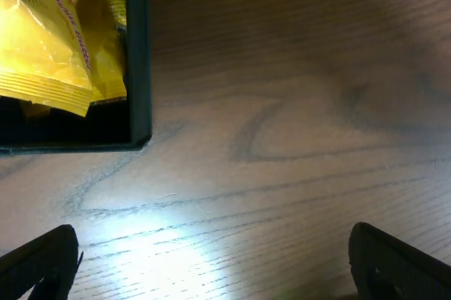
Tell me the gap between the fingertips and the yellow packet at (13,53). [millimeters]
108 millimeters
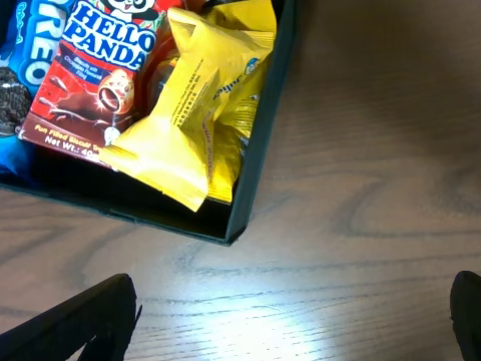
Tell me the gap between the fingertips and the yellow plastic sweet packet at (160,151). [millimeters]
128 millimeters
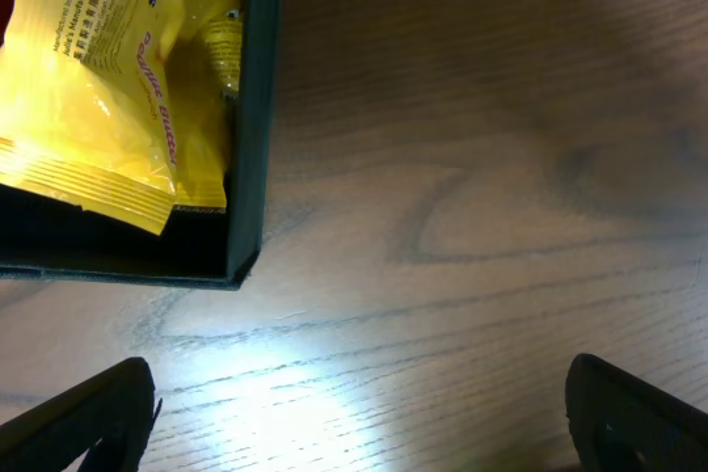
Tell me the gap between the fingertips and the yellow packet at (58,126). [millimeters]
105 millimeters
